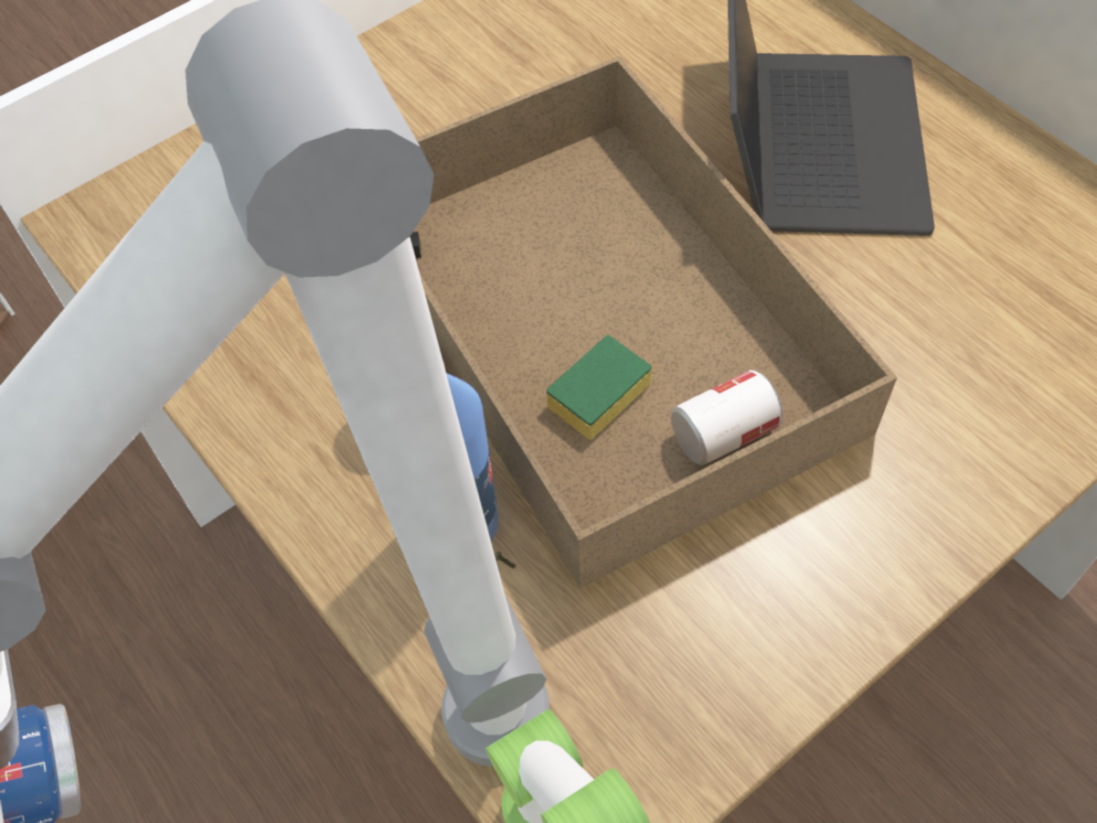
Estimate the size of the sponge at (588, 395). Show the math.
Physical span ≈ 11.7 cm
Endpoints: (564, 419), (633, 353)
Apparent span = √((633 - 564)² + (419 - 353)²) = 95 px
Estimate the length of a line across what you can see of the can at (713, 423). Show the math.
Physical span ≈ 12.4 cm
Endpoints: (678, 441), (776, 392)
Apparent span = √((776 - 678)² + (441 - 392)²) = 110 px
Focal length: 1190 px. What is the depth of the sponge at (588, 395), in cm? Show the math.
Depth = focal length × physical span / apparent span = 1190 × 11.7 / 95 = 146.6 cm
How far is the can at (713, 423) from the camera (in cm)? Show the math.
Depth = focal length × physical span / apparent span = 1190 × 12.4 / 110 = 134.1 cm
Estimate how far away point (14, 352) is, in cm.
265.8
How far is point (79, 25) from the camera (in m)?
3.249
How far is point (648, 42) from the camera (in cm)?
177.9
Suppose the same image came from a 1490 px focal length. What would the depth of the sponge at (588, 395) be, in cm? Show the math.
Depth = focal length × physical span / apparent span = 1490 × 11.7 / 95 = 183.5 cm
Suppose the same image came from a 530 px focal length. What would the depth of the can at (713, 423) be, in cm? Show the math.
Depth = focal length × physical span / apparent span = 530 × 12.4 / 110 = 59.7 cm
